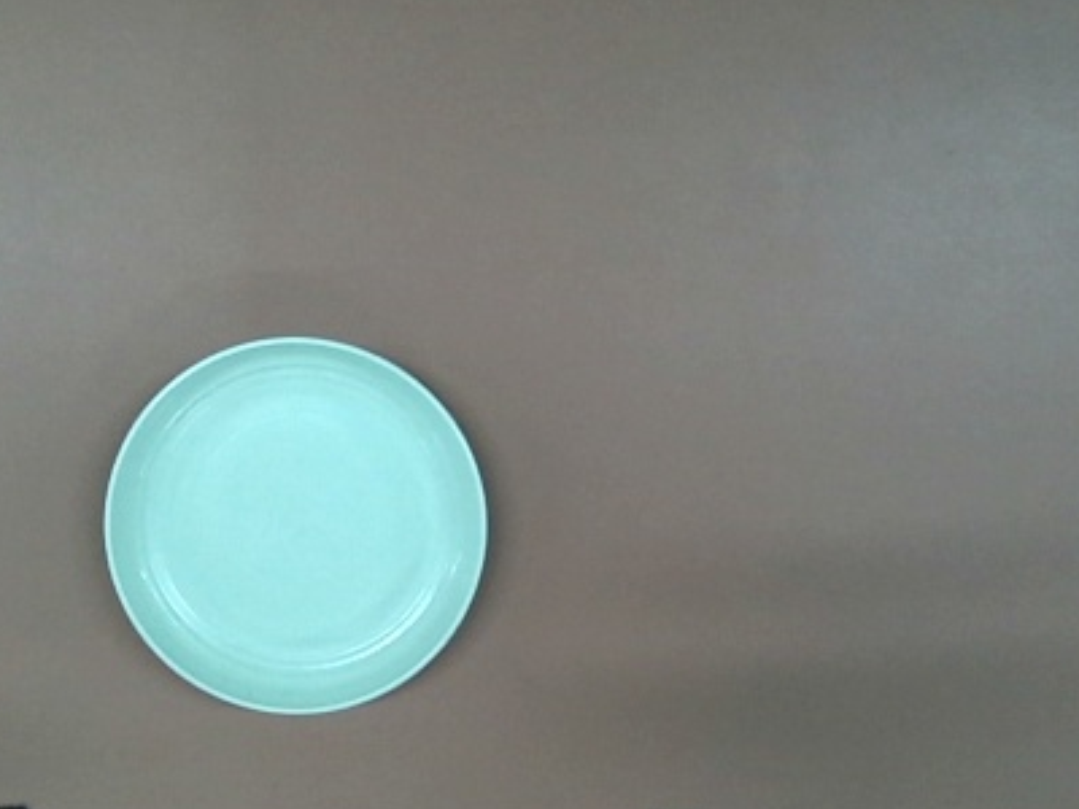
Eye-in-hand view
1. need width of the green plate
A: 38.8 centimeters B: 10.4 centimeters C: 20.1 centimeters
C
